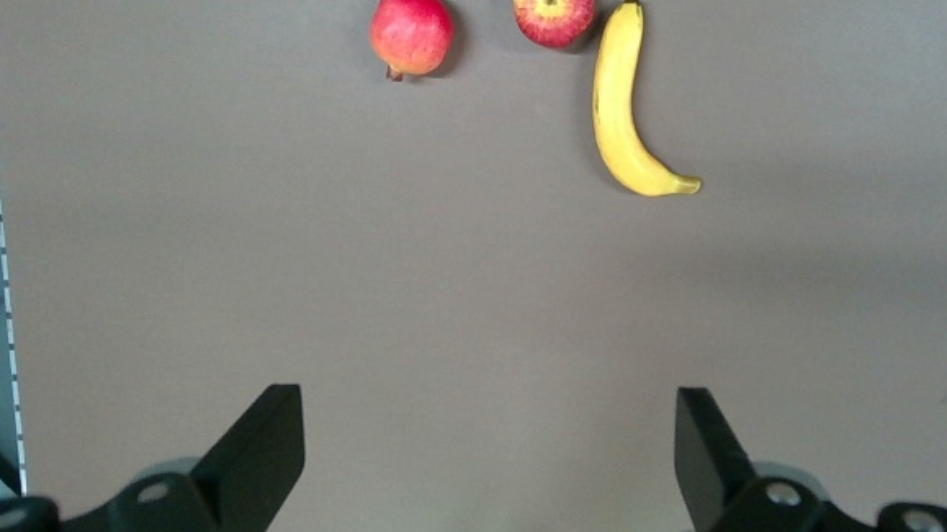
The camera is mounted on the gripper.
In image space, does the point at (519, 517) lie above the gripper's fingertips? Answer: No
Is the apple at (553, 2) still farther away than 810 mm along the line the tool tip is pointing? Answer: No
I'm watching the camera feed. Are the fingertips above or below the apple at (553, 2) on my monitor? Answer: Below
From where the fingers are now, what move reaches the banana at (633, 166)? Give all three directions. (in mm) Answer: 108 right, 38 up, 435 forward
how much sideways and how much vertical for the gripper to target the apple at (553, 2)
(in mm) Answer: 31 right, 182 up
